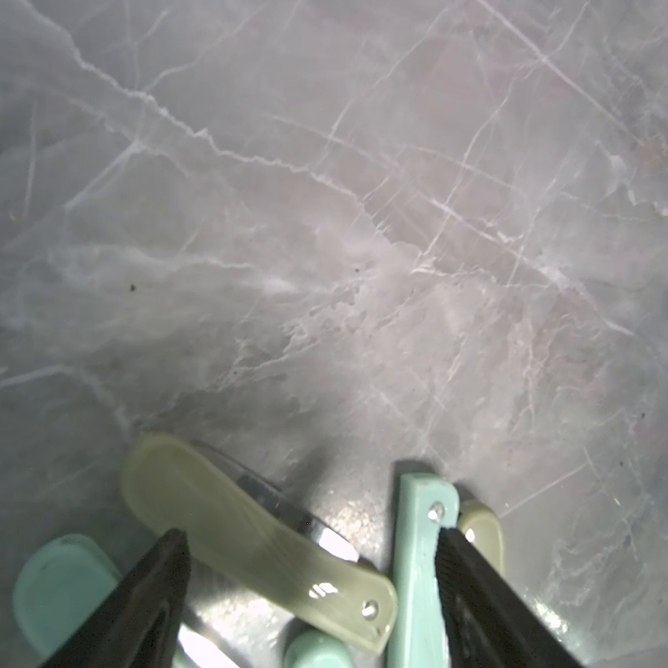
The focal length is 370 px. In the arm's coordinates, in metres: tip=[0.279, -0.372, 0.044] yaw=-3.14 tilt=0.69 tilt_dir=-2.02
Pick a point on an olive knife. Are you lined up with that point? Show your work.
Olive knife: at (219, 515)
Going straight down, the gripper lands at: (289, 512)
Gap right in the image: about -0.022 m
Gap up in the image: about 0.002 m
Image right, in the arm's axes = (cos(yaw), sin(yaw)) = (cos(-3.14), sin(-3.14)) = (-1.000, -0.002)
Image up, in the arm's axes = (-sin(yaw), cos(yaw)) = (0.002, -1.000)
Move = gap right * image right + gap up * image up = -0.022 * (-1.000, -0.002) + 0.002 * (0.002, -1.000) = (0.022, -0.002) m
Goal = tip + move = (0.279, -0.372) + (0.022, -0.002) = (0.301, -0.374) m
Length of the move = sqrt(0.022^2 + (-0.002)^2) = 0.022 m
Lined up (within 0.02 m)? 0.022 >= 0.02, so no
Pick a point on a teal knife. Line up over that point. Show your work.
Teal knife: at (416, 555)
Going straight down, the gripper lands at: (289, 512)
Gap right in the image: about 0.045 m
Gap up in the image: about -0.017 m
Image right, in the arm's axes = (cos(yaw), sin(yaw)) = (cos(-3.14), sin(-3.14)) = (-1.000, -0.002)
Image up, in the arm's axes = (-sin(yaw), cos(yaw)) = (0.002, -1.000)
Move = gap right * image right + gap up * image up = 0.045 * (-1.000, -0.002) + (-0.017) * (0.002, -1.000) = (-0.045, 0.017) m
Goal = tip + move = (0.279, -0.372) + (-0.045, 0.017) = (0.234, -0.355) m
Length of the move = sqrt((-0.045)^2 + 0.017^2) = 0.048 m
Lined up before the move (within 0.02 m)? 0.048 >= 0.02, so no
